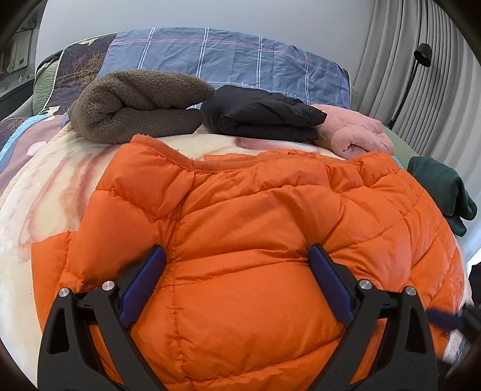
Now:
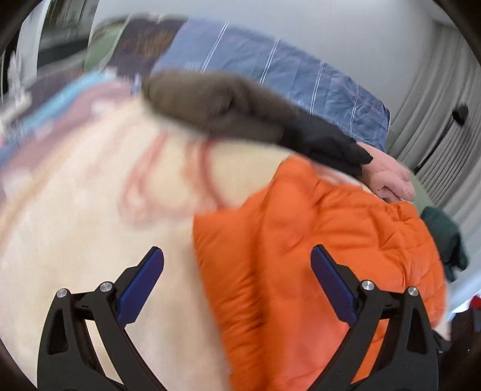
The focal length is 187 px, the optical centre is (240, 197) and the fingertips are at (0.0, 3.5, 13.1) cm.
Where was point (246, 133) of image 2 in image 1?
[147, 131]
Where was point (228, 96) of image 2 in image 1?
[107, 95]
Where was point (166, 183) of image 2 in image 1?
[46, 212]
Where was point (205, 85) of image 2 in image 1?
[86, 92]
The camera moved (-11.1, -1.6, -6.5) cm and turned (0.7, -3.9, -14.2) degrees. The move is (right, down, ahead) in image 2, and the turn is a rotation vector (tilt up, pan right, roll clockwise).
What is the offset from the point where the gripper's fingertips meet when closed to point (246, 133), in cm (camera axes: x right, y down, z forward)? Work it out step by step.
In image 1: (147, 131)
Lens distortion: too large to triangulate
Depth by eye ≈ 33.7 cm
Right of the camera ≈ 1.3 cm
Down from the camera ≈ -12.0 cm
From the fingertips = (right, down, depth) − fingertips = (1.3, -12.0, 33.7) − (0.0, 3.5, 13.1) = (1.3, -15.5, 20.6) cm
Between the fingers? no
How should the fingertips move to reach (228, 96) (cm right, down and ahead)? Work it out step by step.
In image 1: (107, 95)
Lens distortion: too large to triangulate
Depth by eye ≈ 27.4 cm
Right of the camera ≈ -2.0 cm
Down from the camera ≈ -16.4 cm
From the fingertips = (right, down, depth) − fingertips = (-2.0, -16.4, 27.4) − (0.0, 3.5, 13.1) = (-2.0, -19.9, 14.3) cm
Between the fingers? no
